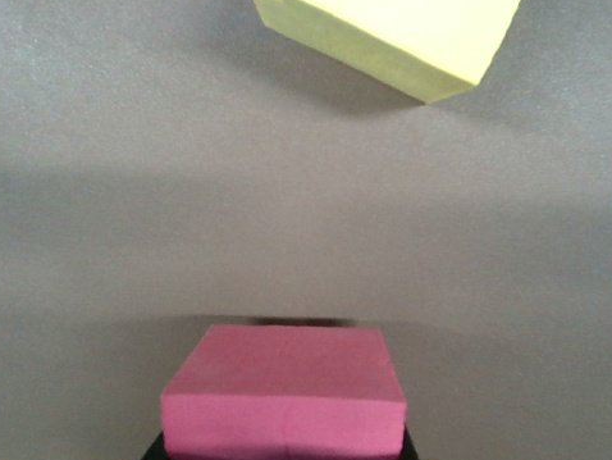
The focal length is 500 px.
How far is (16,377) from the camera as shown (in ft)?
0.661

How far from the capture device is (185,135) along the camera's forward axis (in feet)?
0.599

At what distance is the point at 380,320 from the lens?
0.630 feet

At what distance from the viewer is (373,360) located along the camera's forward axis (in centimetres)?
14.3

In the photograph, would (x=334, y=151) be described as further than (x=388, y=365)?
Yes

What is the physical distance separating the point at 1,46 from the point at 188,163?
0.075m

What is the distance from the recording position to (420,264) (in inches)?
7.39

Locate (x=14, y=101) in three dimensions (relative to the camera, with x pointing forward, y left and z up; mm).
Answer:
(182, 104, 46)

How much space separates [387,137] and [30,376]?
17.1 centimetres

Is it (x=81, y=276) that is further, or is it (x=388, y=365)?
(x=81, y=276)

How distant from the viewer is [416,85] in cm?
15.2

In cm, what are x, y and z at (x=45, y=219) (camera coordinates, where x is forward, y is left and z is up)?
(19.0, 9.8, 0.4)

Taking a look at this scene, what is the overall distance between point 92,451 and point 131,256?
0.289 feet

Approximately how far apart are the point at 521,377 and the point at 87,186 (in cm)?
18.4

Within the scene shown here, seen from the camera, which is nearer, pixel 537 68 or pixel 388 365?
pixel 388 365

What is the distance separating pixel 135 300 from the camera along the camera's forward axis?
19.4 centimetres

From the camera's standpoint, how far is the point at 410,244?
0.186 meters

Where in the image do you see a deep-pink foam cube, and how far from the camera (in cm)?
(281, 427), 11.9 cm
